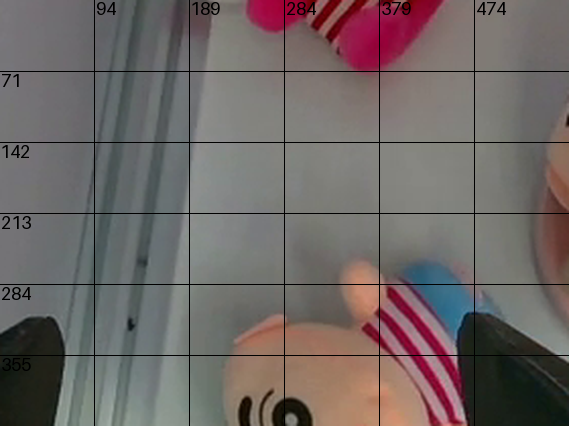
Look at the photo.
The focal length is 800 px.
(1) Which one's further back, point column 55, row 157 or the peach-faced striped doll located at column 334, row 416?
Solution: Point column 55, row 157
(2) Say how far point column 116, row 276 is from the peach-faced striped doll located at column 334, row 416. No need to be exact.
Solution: Approx. 21 cm
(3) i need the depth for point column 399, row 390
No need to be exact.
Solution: Approx. 41 cm
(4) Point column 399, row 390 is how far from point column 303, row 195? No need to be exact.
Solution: Approx. 16 cm
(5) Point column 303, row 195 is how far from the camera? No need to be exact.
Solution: Approx. 52 cm
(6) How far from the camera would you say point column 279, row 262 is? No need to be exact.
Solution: Approx. 51 cm
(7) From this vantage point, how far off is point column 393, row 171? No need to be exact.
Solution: Approx. 52 cm
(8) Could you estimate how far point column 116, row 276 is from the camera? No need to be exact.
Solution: Approx. 54 cm
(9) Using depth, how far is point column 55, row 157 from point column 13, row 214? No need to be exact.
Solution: Approx. 6 cm
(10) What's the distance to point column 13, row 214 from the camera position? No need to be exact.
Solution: Approx. 46 cm
